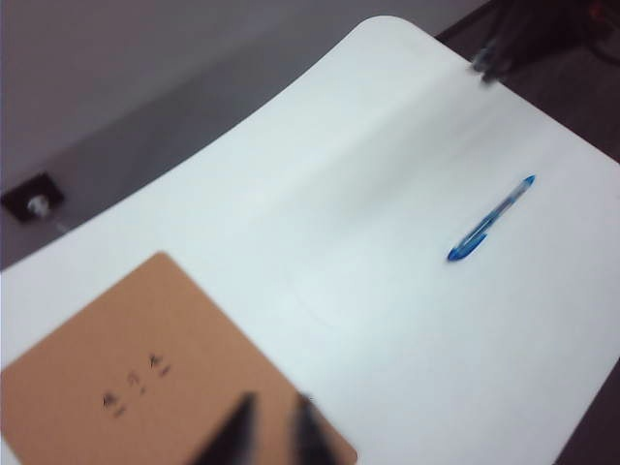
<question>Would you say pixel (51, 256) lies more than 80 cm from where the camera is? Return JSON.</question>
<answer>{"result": false}</answer>
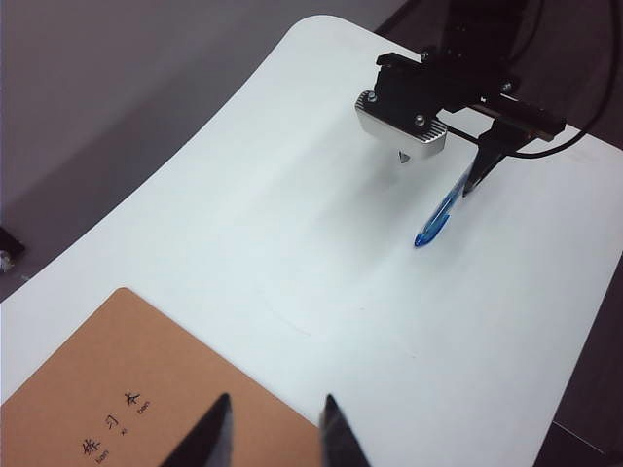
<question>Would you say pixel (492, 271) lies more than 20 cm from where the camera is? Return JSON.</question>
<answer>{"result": true}</answer>
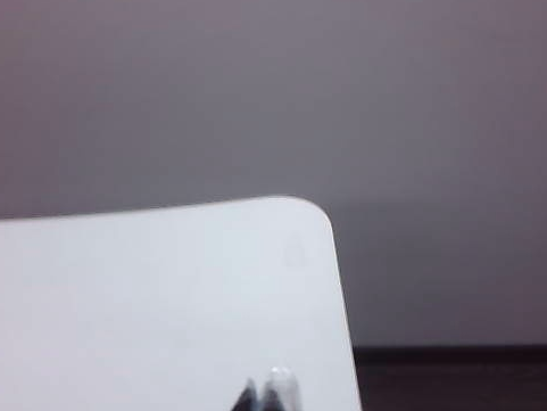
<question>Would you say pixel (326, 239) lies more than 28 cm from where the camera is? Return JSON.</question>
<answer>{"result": true}</answer>
